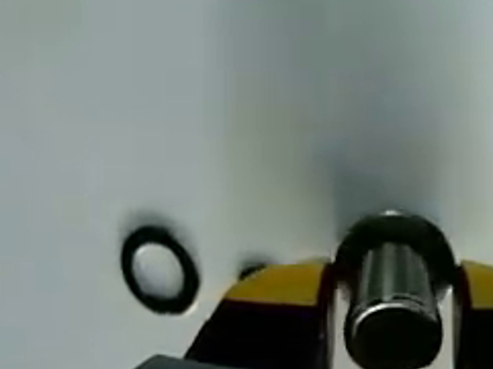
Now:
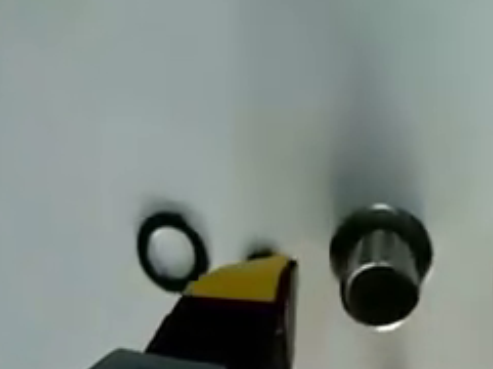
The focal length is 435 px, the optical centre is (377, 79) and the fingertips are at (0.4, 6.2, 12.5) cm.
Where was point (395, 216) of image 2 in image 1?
[409, 223]
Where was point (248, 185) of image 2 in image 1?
[238, 194]
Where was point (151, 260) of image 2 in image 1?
[137, 278]
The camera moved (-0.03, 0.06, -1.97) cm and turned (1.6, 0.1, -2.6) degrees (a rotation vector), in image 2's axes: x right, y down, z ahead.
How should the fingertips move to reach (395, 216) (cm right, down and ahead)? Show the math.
Same point in image 1: (409, 223)
Lens distortion: small
With the camera's turn undone = (409, 223) rotated by (-1.6, -0.1, 2.6) degrees = (402, 238)
Parallax in y = 238 - 216 = 22 px
Pixels from centre = 238 - 79 = 159 px
Depth = (focal length * move down - pixels from centre * move ahead) / parallax = (435 * 0.06 - 159 * (-1.97)) / 22 = (26.1 - (-313.23)) / 22 = 339.33 / 22 = 15.4 cm
Right of the camera ~ 0.7 cm
Down from the camera ~ 5.0 cm
From the fingertips = (right, down, depth) - fingertips = (0.7, 5.0, 15.4) - (0.4, 6.2, 12.5) = (0.3, -1.2, 2.9) cm
Between the fingers? no
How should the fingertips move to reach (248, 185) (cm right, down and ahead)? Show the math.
Same point in image 1: (238, 194)
Lens distortion: too large to triangulate
Depth ~ 16.1 cm
Right of the camera ~ -5.0 cm
Down from the camera ~ 4.1 cm
From the fingertips = (right, down, depth) - fingertips = (-5.0, 4.1, 16.1) - (0.4, 6.2, 12.5) = (-5.4, -2.1, 3.6) cm
Between the fingers? no
